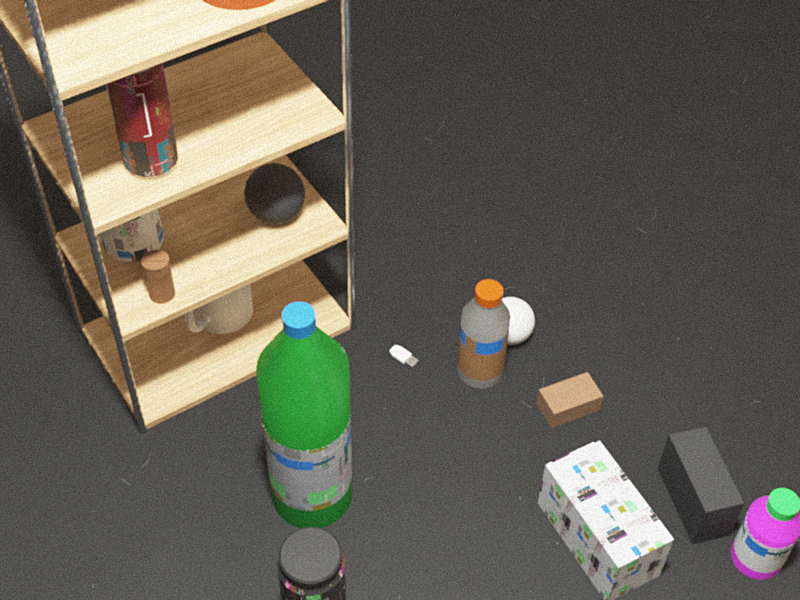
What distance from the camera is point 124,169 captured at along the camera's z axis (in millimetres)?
1164

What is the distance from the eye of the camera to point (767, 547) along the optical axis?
1.215m

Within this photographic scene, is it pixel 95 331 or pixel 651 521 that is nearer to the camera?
pixel 651 521

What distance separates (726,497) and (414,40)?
88.8 cm

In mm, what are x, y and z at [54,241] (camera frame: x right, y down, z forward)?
(-381, -64, 1331)

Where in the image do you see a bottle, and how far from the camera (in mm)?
(767, 534), 1205 mm

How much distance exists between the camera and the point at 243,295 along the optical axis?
55.91 inches

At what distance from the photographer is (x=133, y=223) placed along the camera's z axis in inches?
49.41

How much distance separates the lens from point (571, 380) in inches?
54.66

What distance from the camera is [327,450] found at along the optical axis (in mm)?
1185

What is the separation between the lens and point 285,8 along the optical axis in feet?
3.500

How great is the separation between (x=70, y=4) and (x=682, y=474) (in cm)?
76.9

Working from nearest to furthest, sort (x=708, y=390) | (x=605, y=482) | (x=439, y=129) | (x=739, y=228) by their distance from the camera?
(x=605, y=482), (x=708, y=390), (x=739, y=228), (x=439, y=129)

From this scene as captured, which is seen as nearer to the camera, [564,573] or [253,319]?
[564,573]

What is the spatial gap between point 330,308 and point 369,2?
2.051ft

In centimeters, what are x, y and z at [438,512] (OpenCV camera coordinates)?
(4.2, 23.0, 130.9)

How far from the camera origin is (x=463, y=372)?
4.622 ft

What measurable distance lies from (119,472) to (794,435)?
30.04 inches
